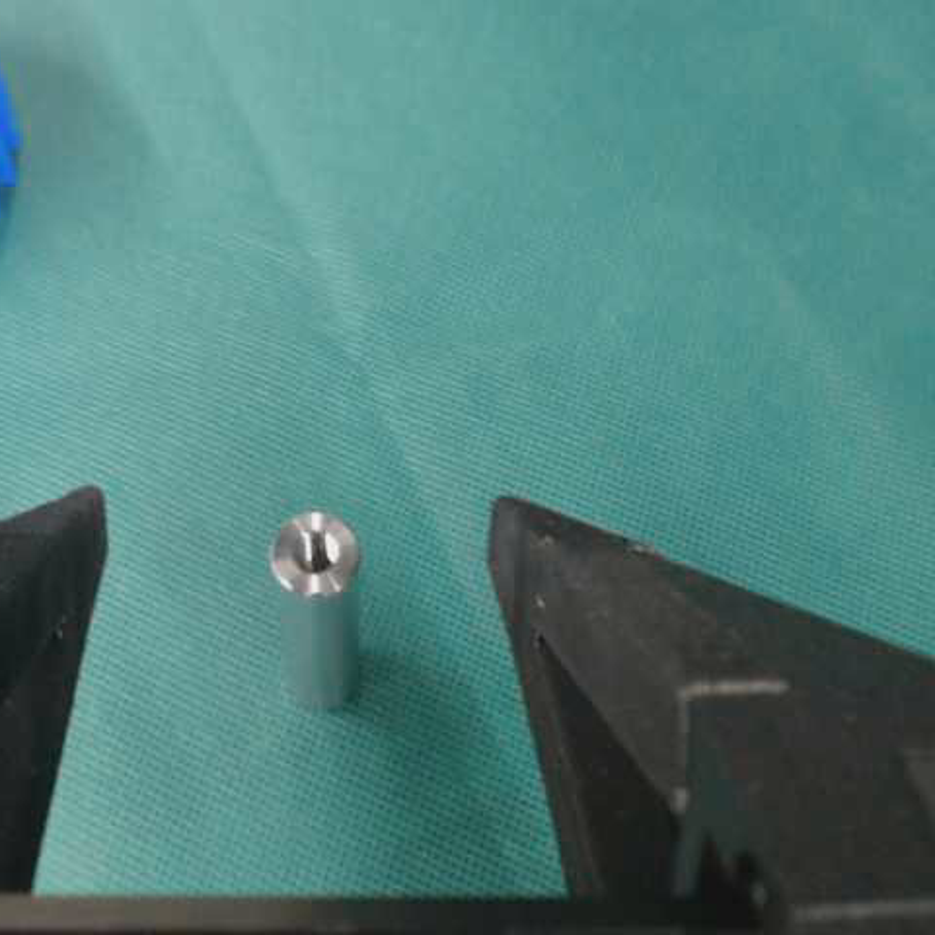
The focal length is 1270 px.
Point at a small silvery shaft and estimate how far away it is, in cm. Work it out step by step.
Position in the image: (314, 560)
Opposite edges: (281, 610), (355, 610)
Apparent size = 355 − 281 = 74 px
Real size ≈ 1.0 cm
Distance from the camera = focal length × real size ÷ apparent size = 1270 × 1.0 ÷ 74 = 17.2 cm
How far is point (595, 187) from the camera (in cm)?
25.5
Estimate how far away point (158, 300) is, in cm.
24.4
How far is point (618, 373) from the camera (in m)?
0.233
